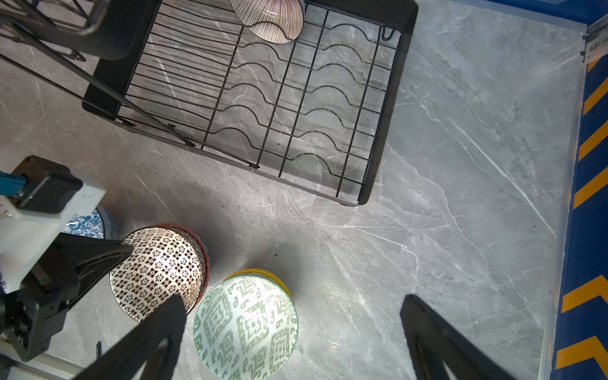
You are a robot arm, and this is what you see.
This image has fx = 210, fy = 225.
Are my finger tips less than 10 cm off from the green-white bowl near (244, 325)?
No
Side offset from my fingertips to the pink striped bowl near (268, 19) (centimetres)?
left by 4.1
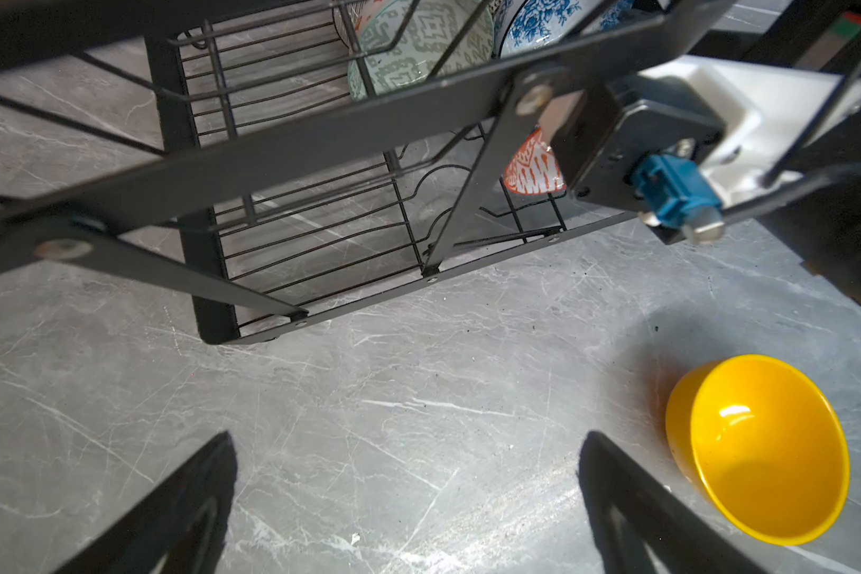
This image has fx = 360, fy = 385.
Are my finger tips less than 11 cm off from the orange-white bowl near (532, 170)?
No
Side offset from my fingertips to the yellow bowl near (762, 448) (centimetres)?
right by 27.5
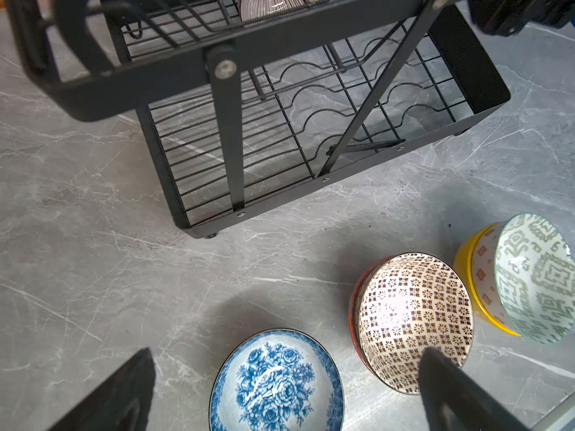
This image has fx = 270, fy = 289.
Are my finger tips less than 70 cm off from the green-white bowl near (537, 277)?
Yes
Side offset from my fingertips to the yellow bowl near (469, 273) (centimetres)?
right by 19.5
